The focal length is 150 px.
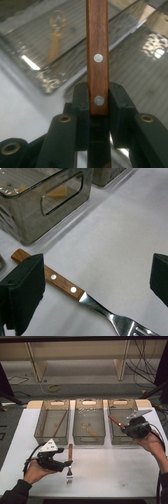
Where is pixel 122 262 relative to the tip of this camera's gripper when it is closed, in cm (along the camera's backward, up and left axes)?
(-8.9, -0.6, -4.1)

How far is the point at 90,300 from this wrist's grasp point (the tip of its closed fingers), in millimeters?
64

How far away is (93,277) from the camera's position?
18.5cm

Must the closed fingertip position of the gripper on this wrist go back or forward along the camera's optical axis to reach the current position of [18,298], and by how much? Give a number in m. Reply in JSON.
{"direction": "back", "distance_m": 0.048}

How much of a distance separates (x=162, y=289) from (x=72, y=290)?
0.310 feet

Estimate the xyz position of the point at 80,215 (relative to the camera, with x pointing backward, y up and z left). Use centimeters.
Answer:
(-24.9, 6.0, 0.6)

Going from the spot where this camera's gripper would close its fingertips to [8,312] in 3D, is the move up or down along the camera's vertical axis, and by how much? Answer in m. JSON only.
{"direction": "down", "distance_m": 0.019}

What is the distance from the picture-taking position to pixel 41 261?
92mm

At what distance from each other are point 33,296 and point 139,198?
283 millimetres

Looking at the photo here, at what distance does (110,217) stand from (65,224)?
0.077 m

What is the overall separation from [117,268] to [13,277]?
0.482 feet

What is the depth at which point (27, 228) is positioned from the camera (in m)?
0.181

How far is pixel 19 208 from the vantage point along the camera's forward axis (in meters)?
0.155

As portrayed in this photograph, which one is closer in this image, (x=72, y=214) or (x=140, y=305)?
(x=140, y=305)

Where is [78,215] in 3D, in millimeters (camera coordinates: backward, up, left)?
(-249, 60, 9)

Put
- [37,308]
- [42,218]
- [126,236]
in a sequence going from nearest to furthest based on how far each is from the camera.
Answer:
[37,308] → [42,218] → [126,236]

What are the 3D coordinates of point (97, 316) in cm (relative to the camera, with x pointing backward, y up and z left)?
(-15.9, -6.7, -1.4)

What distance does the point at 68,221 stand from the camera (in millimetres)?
238

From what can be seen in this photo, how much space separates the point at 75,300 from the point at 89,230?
0.108 m

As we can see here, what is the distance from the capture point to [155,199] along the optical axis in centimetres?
29.8

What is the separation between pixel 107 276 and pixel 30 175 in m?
0.256

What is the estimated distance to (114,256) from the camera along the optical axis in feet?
0.677

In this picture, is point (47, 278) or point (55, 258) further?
point (55, 258)

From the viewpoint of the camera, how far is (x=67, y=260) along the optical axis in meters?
0.197

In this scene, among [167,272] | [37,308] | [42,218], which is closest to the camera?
[167,272]

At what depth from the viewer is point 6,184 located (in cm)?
27.6

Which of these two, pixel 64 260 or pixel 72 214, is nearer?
pixel 64 260
